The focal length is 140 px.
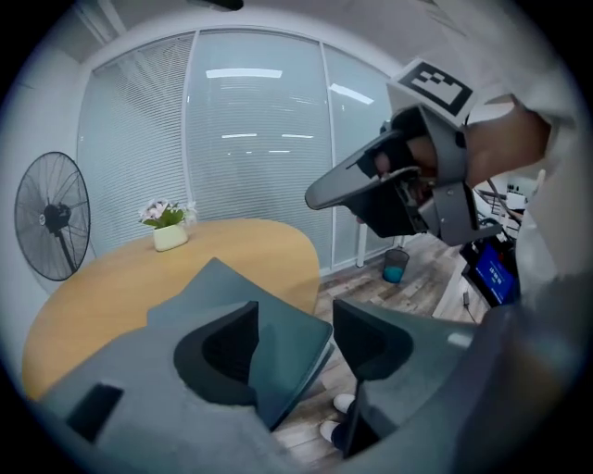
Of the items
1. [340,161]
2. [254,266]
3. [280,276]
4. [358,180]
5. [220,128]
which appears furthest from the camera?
[340,161]

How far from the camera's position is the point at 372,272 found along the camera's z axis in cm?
148.4

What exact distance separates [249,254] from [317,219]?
3.053 ft

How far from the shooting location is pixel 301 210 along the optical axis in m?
1.117

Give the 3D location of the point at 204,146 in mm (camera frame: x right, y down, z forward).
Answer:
(-605, -569, 723)

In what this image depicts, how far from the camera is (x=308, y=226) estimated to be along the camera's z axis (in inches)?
46.57

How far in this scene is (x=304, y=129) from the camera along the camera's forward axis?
3.032 feet

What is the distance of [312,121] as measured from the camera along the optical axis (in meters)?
0.925

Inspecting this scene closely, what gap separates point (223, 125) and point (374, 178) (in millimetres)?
1073

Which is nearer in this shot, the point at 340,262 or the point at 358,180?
the point at 358,180

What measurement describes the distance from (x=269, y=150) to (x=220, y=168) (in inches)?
14.17

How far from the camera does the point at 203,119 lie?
0.659 m

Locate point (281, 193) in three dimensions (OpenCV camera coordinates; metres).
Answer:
(-0.120, -0.305, 1.013)

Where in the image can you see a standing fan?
(52, 218)

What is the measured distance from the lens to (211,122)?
68.8 cm

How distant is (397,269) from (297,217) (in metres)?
1.171

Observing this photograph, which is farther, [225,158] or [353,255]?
[353,255]

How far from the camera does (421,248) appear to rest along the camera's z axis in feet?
6.222
